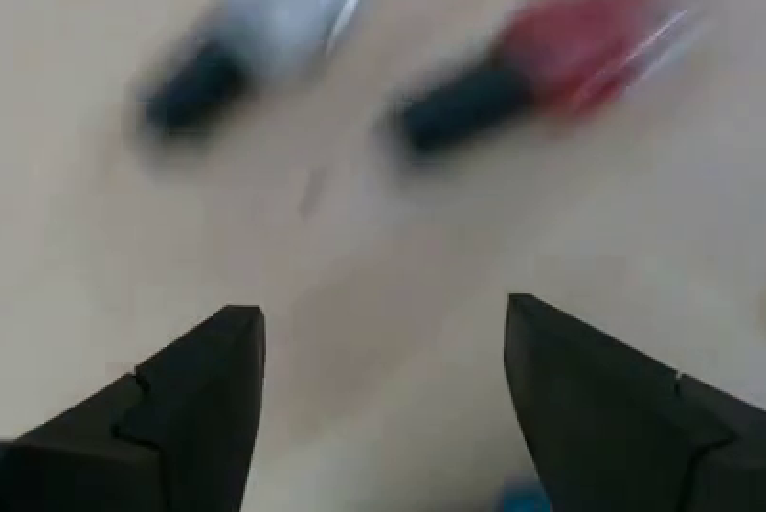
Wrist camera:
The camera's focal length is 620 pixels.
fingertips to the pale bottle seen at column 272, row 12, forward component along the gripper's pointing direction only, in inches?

roughly 1.6 inches

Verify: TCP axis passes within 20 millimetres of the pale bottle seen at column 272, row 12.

no

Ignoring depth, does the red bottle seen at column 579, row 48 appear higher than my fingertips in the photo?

yes

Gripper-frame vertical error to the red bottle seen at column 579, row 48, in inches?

up: 1.7 inches

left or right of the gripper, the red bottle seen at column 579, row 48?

right

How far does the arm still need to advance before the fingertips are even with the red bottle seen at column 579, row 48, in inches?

roughly 1.1 inches

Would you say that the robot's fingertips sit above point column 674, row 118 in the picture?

no

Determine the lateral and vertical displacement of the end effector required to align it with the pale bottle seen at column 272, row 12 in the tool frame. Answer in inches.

left: 0.8 inches / up: 1.9 inches

